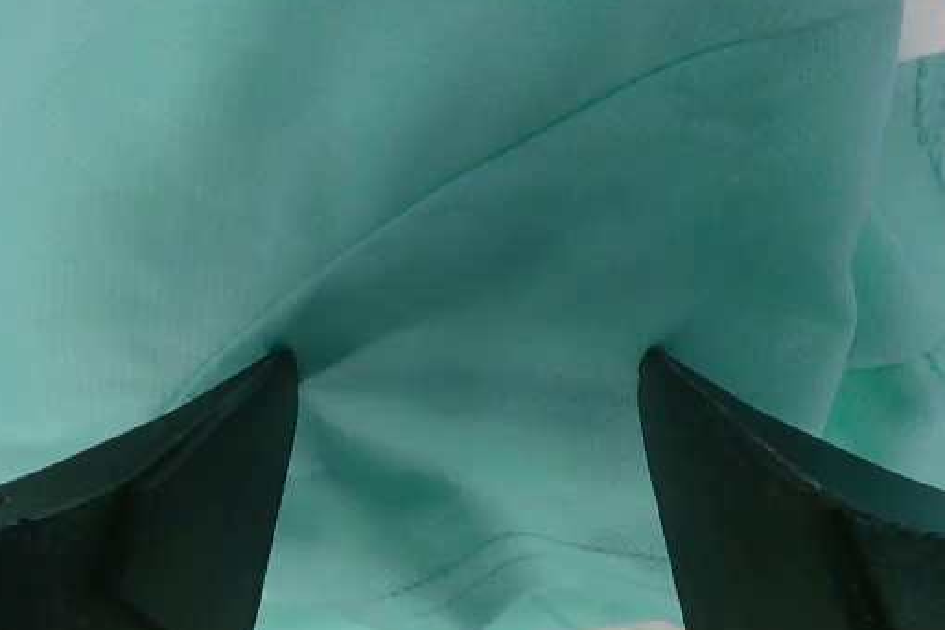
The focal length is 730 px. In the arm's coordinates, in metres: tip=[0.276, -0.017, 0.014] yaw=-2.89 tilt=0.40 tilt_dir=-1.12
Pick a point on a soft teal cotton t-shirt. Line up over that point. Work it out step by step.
Soft teal cotton t-shirt: at (468, 118)
Spot straight below the gripper: (466, 373)
Error right in the image ≈ 0.000 m
Error up in the image ≈ 0.054 m
Image right, in the arm's axes = (cos(yaw), sin(yaw)) = (cos(-2.89), sin(-2.89)) = (-0.969, -0.249)
Image up, in the arm's axes = (-sin(yaw), cos(yaw)) = (0.249, -0.969)
Move = error right × image right + error up × image up = 0.000 × (-0.969, -0.249) + 0.054 × (0.249, -0.969) = (0.013, -0.052) m
New position = tip + move = (0.276, -0.017) + (0.013, -0.052) = (0.289, -0.069) m
Distance to move = √(0.013² + (-0.052)²) = 0.054 m
Lined up to begin with (within 0.02 m)? 0.054 ≥ 0.02, so no
